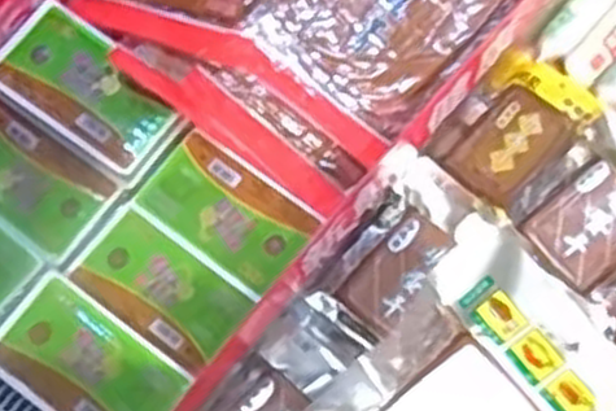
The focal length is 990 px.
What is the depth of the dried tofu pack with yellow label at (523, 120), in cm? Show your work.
Endpoints: (568, 76), (470, 191)
Real size: about 13.2 cm
Size in pixels = sqrt((568 - 470)^2 + (191 - 76)^2) = 151 px
Depth = focal length * real size / size in pixels = 990 * 13.2 / 151 = 86.5 cm
